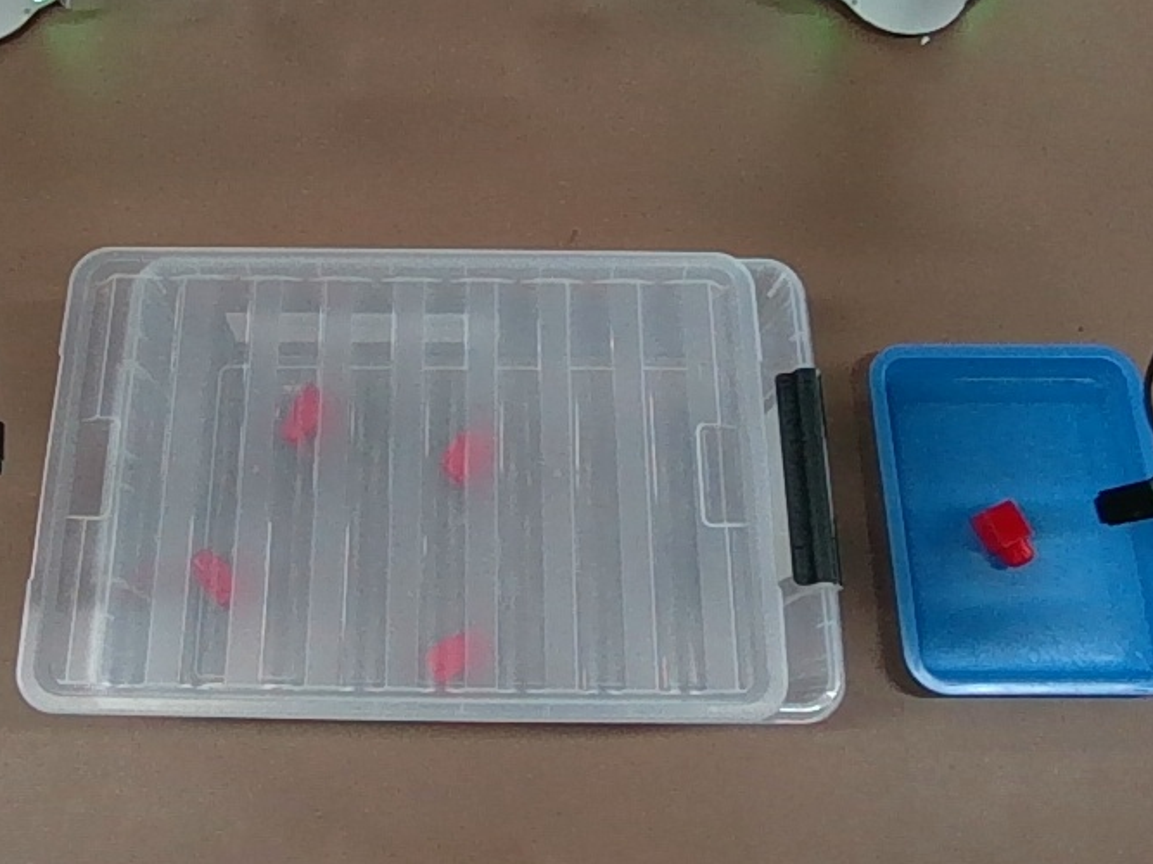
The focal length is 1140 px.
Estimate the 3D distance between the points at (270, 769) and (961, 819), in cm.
60.8
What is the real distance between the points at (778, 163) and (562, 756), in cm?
66.1
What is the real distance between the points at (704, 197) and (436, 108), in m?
0.31
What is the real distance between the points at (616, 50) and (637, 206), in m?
0.20
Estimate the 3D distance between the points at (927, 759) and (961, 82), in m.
0.73
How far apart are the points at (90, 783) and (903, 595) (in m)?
0.75
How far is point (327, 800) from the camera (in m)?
1.01
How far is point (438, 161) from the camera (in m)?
1.24
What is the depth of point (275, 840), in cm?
99.6
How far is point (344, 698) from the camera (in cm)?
85.3
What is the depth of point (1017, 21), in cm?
128.9
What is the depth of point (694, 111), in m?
1.26
